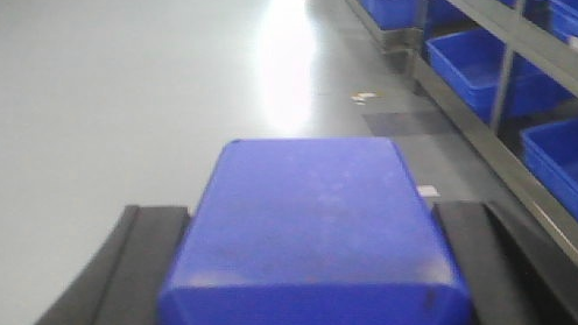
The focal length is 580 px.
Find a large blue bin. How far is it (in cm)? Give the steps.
Pixel: (315, 274)
Endpoints: (174, 261), (453, 261)
Size in pixels = 453 - 174 = 279 px
Actual size ~ 4.2 cm
Distance from the camera = focal length * actual size / size in pixels = 580 * 4.2 / 279 = 8.7 cm
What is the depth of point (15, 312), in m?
1.268
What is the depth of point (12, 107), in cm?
205.6
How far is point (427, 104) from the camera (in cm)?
224.3
